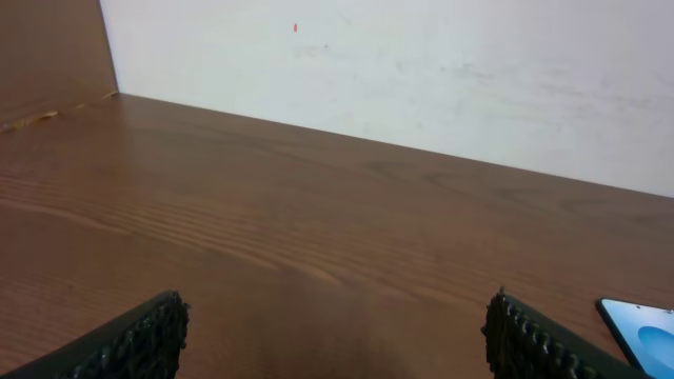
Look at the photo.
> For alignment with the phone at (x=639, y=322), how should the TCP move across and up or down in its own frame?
27.9 cm right, 17.7 cm down
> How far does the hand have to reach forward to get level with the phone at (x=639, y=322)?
roughly 15.8 cm
